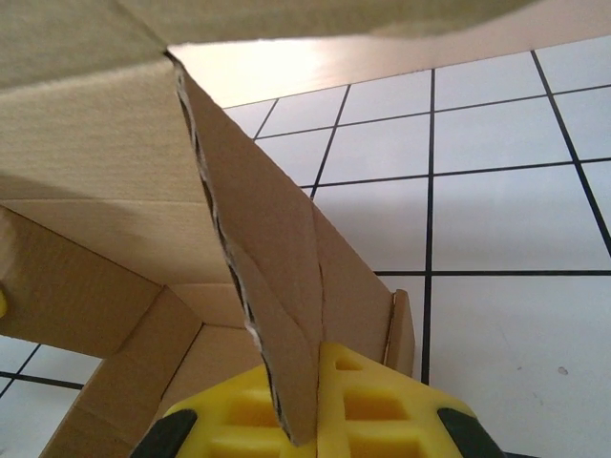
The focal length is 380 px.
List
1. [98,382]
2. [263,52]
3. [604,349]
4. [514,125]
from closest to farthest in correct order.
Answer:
[604,349], [98,382], [514,125], [263,52]

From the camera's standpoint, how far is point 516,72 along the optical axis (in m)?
0.372

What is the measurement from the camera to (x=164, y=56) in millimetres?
61

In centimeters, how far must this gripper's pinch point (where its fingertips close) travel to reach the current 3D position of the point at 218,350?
17.0

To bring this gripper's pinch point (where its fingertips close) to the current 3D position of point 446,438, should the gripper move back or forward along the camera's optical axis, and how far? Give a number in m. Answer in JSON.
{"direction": "back", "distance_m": 0.038}

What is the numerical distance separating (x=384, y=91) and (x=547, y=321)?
0.317 meters

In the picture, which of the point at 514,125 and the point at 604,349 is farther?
the point at 514,125

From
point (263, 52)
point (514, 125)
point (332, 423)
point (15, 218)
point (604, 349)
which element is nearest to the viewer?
point (332, 423)

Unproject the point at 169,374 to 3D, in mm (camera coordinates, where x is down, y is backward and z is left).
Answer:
(91, -240, 87)

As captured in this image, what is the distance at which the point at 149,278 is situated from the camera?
0.701 ft

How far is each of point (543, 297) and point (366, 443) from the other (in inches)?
7.54

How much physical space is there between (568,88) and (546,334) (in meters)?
0.252

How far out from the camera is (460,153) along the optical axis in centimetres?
31.3

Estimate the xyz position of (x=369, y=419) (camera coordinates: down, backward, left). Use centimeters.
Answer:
(3.6, -7.2, -1.2)

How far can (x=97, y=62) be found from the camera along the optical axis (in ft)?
0.211

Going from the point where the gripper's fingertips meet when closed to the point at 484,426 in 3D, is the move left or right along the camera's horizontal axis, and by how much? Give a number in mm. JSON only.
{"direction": "right", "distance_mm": 80}

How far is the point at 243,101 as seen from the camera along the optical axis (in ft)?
1.723

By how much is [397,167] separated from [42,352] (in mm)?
327

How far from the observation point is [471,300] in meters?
0.217

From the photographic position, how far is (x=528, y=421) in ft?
0.549

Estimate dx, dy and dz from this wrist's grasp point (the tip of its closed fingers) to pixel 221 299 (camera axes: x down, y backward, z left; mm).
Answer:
(4, -126, 50)

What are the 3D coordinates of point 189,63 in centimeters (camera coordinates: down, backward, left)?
(-22.8, -50.4, 15.6)

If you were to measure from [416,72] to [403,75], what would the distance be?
1.5 centimetres

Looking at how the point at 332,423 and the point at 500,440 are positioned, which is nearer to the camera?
the point at 332,423

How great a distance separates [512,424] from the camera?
168 mm

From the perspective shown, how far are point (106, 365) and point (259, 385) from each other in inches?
6.89

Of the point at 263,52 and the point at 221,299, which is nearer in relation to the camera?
the point at 221,299
